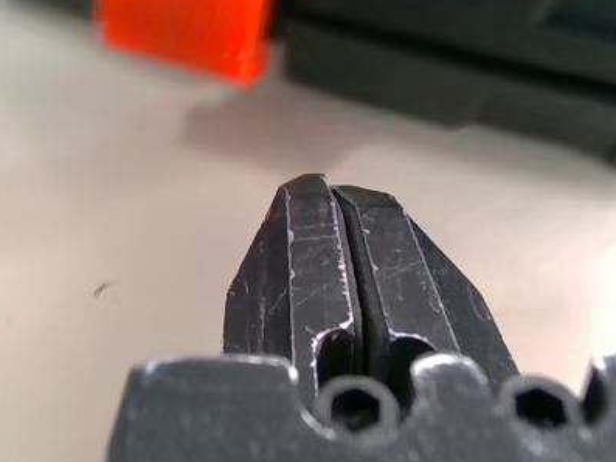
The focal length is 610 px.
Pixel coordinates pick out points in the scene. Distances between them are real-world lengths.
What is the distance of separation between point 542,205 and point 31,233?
11.0 centimetres

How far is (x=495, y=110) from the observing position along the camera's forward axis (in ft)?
0.429

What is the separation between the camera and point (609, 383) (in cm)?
5.4

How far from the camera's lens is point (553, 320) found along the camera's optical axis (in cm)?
12.8

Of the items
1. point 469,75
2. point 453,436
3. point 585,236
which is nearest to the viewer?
point 453,436

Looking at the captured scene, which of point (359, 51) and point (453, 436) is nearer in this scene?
point (453, 436)

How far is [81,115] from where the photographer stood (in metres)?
0.134

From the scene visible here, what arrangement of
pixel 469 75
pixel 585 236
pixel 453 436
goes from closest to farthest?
pixel 453 436 < pixel 469 75 < pixel 585 236

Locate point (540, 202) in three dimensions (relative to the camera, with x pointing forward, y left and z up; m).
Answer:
(0.138, -0.052, 0.007)

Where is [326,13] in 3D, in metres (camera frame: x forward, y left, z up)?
(0.112, -0.003, 0.041)

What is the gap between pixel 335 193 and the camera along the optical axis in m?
0.092

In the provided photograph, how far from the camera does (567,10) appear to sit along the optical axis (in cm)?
10.2

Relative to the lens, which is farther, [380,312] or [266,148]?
[266,148]

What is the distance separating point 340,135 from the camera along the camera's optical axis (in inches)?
5.38

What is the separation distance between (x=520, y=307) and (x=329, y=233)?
6.7cm

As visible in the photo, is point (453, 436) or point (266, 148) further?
point (266, 148)

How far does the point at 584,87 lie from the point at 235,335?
0.280 feet

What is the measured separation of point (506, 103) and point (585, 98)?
0.016 m

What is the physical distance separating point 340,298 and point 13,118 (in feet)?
0.332

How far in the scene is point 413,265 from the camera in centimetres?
7.3

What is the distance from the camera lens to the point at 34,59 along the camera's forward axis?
0.457 feet

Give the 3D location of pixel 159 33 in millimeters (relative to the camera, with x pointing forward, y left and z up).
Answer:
(104, 26, 35)
